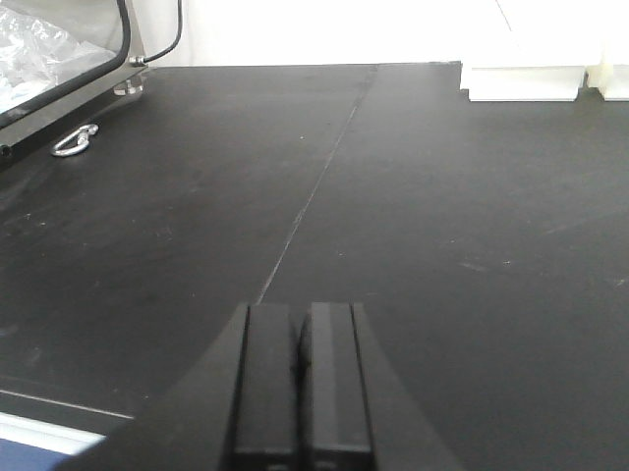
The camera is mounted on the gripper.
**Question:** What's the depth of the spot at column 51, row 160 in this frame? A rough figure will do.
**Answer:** 25 in

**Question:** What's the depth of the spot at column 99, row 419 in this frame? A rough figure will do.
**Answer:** 11 in

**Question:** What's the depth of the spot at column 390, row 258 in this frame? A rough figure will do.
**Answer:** 15 in

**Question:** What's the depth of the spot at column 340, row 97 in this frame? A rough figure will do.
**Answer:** 29 in

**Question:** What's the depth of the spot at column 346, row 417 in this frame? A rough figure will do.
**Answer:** 3 in

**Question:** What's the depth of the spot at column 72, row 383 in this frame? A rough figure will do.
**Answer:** 12 in

